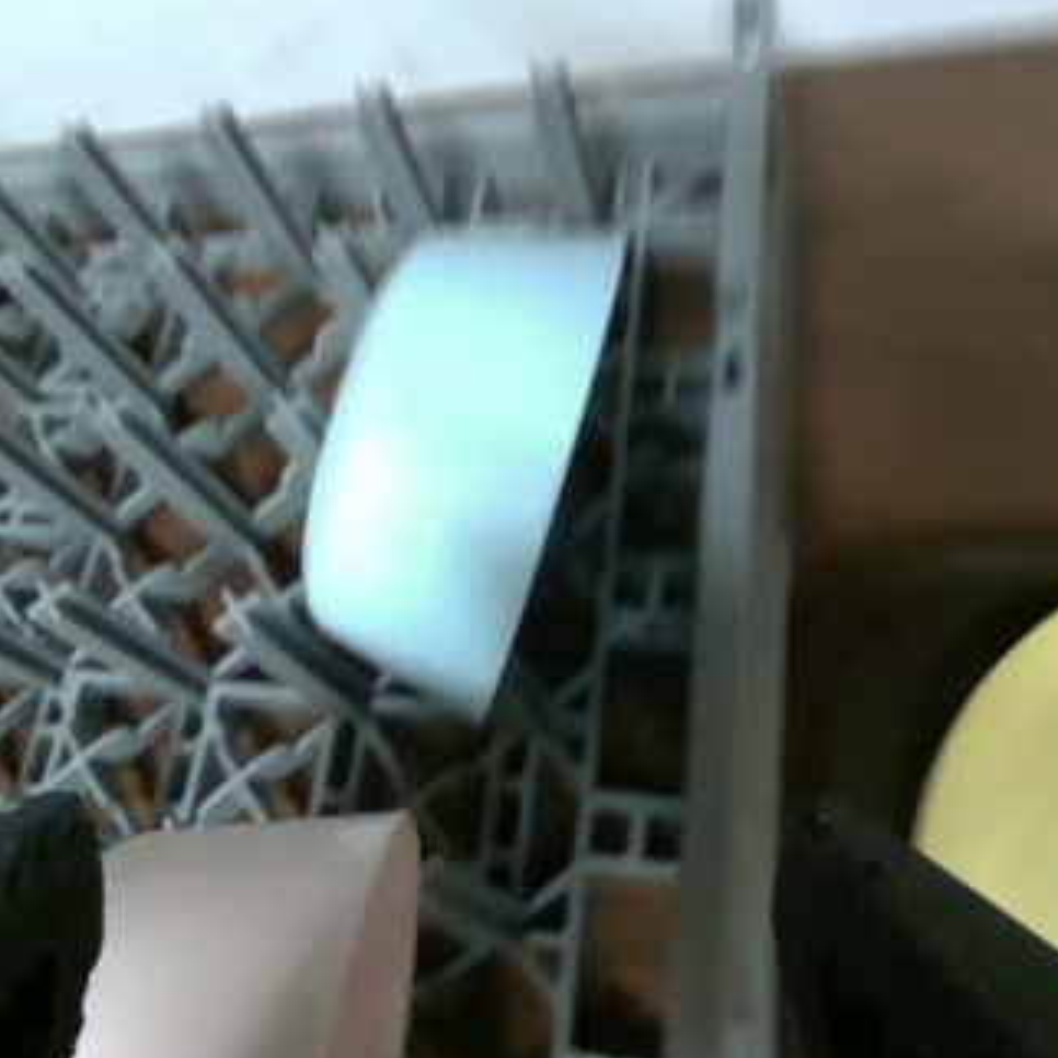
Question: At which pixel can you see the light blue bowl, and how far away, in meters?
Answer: x=468, y=448, 0.209 m

